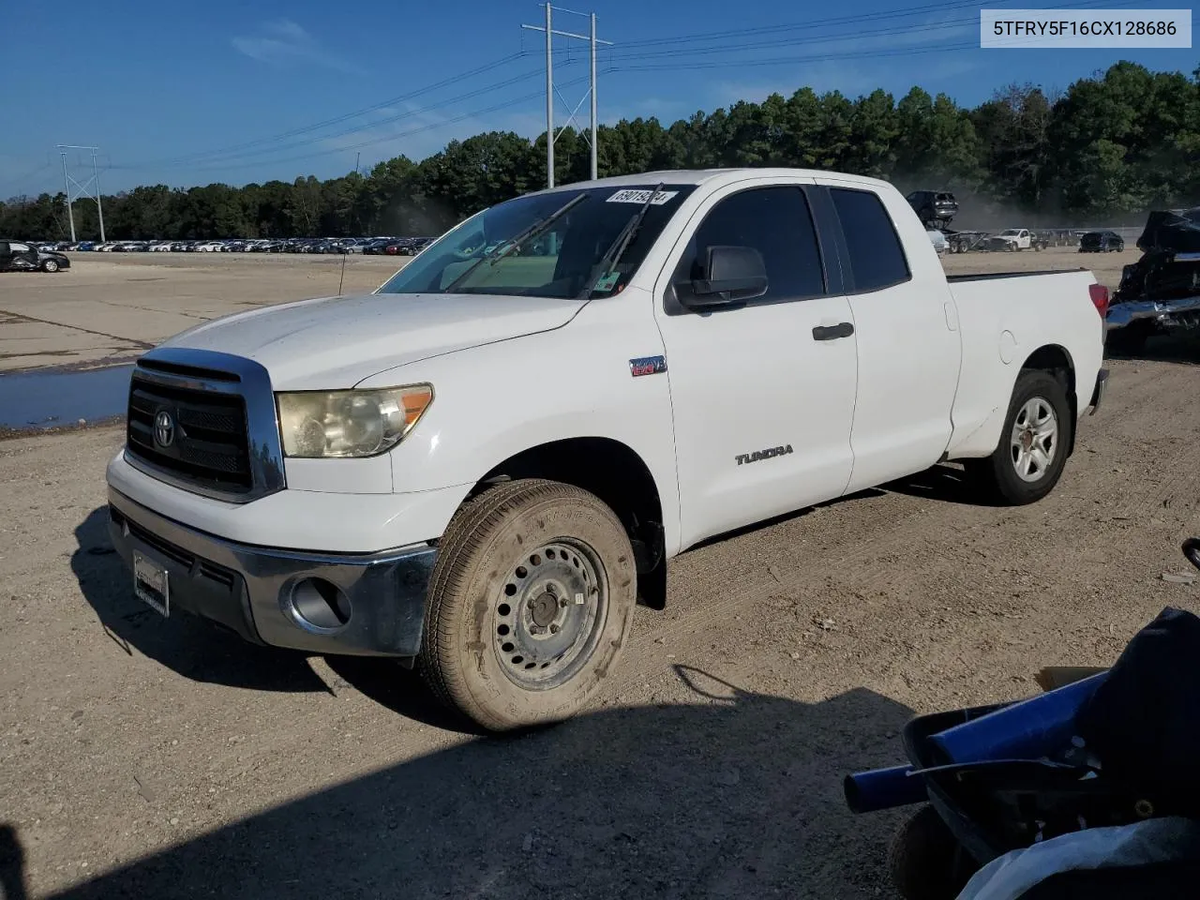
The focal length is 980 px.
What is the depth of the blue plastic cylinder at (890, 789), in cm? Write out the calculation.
Opposite edges: (844, 796), (924, 782)
Real span ~ 16.8 cm
Span in the image = sqrt((924 - 844)**2 + (796 - 782)**2) = 81 px
Distance = focal length * real span / span in the image = 980 * 16.8 / 81 = 203.3 cm
